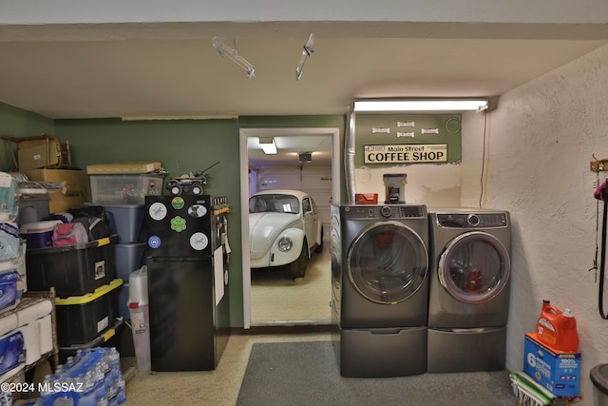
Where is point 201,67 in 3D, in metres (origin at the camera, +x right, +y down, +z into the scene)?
(-0.63, -0.83, 1.73)

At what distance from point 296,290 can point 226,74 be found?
318cm

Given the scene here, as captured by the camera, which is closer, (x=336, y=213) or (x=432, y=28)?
(x=432, y=28)

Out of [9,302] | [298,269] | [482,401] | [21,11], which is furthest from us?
[298,269]

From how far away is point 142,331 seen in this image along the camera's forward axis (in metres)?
2.31

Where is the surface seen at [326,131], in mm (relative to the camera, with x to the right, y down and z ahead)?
(229, -732, 2875)

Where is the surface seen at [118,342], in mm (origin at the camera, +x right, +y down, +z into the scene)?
(-1669, 1255, 2516)

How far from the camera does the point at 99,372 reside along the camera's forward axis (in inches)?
72.7

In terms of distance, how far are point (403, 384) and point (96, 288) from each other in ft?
8.08

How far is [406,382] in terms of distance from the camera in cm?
217

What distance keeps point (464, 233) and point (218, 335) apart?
7.25 feet

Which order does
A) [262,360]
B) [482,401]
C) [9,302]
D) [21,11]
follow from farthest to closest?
[262,360] → [482,401] → [9,302] → [21,11]

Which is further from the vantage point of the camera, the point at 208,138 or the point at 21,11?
the point at 208,138

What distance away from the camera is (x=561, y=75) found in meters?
1.78

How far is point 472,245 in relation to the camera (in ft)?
7.32

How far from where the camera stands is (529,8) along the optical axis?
0.97 m

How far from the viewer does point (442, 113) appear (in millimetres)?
2826

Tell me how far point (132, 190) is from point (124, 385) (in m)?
1.59

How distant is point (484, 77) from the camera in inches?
77.5

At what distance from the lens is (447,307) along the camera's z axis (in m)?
2.19

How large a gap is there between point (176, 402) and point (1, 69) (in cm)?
245

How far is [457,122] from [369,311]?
2.08 m
